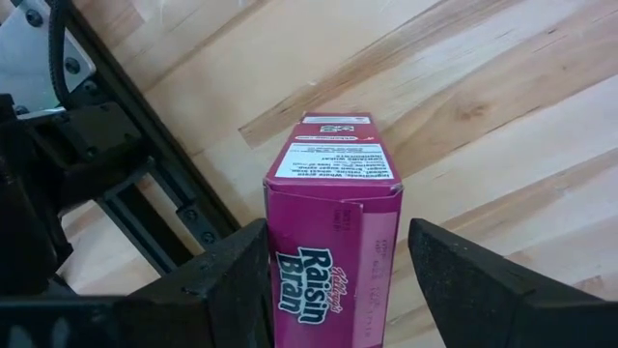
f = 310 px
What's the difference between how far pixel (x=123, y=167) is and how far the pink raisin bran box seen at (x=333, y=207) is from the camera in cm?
11.0
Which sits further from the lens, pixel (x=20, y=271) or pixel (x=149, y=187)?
pixel (x=149, y=187)
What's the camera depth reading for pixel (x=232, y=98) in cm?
20.6
